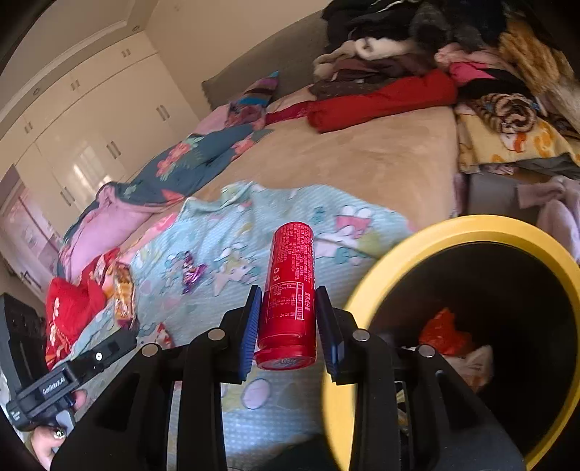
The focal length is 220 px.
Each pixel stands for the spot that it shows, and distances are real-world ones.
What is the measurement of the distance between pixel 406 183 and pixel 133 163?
2.96 meters

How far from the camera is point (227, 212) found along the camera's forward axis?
460 millimetres

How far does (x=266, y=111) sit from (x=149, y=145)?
1.92 m

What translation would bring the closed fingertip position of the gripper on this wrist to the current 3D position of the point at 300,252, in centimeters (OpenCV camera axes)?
(0.6, -2.8, 0.4)

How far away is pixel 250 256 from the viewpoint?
1.113ft

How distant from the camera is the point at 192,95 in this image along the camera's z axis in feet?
7.64

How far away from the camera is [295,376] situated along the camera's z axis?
0.18 meters

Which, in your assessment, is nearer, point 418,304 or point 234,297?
point 418,304

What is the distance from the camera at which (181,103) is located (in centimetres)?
241.0

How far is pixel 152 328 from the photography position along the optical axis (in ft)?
1.08

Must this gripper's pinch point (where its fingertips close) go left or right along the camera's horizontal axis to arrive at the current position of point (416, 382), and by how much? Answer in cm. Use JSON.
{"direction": "right", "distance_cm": 4.3}

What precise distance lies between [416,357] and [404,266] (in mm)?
139

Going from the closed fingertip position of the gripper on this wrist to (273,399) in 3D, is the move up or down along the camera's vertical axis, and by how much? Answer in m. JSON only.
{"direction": "down", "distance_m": 0.120}

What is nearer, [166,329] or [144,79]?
[166,329]

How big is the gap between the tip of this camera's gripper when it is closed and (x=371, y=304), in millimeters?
85

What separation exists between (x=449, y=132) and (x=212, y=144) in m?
0.94

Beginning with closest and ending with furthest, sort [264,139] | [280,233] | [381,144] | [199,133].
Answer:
[280,233] → [381,144] → [264,139] → [199,133]

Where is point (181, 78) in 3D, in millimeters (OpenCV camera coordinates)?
(-1430, -2126, 2144)

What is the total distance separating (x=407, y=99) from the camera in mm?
503

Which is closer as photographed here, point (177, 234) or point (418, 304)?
point (418, 304)

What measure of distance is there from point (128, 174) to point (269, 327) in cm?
298.9

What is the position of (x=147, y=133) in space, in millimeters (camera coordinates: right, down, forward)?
(-1814, -1345, 2210)

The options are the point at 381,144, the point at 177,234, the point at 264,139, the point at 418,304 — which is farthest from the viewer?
the point at 264,139

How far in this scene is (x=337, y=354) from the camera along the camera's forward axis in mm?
72

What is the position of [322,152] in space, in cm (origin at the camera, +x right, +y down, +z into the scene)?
(9.0, -22.5, 55.2)

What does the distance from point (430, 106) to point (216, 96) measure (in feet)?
6.73

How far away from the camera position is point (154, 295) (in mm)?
395
